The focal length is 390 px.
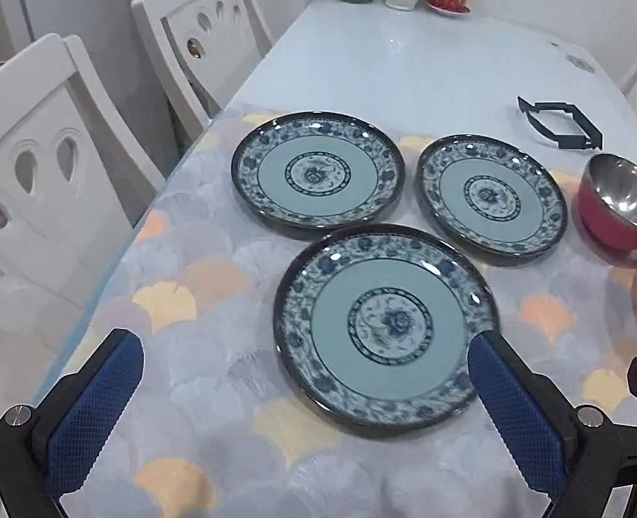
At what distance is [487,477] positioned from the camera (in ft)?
0.735

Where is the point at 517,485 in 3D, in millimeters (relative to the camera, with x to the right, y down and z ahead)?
(142, 165, 218)

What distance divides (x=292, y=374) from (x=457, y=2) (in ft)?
2.971

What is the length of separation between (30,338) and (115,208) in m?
0.199

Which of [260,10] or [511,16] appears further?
[511,16]

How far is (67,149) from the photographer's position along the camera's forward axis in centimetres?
39.0

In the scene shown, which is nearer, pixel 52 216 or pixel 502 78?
pixel 52 216

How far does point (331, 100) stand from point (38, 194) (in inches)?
15.37

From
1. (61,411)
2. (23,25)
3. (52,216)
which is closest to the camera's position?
(61,411)

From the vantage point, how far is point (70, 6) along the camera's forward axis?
2.141 feet

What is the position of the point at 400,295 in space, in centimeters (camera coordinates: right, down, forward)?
(6.6, 3.0, 31.0)

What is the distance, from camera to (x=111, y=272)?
30.9 centimetres

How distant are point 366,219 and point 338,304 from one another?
0.279ft

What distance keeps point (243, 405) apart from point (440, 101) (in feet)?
1.578

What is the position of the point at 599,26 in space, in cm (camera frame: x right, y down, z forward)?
(79.6, -61.3, 72.4)

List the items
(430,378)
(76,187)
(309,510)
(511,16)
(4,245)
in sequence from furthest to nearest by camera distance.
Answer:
(511,16), (76,187), (4,245), (430,378), (309,510)

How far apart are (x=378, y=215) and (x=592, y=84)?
707mm

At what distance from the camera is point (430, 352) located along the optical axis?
0.280 m

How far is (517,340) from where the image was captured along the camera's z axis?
0.945 ft

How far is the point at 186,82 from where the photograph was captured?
525mm

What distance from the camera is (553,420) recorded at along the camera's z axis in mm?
67

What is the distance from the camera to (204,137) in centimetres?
41.6

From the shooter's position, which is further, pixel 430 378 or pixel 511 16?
pixel 511 16
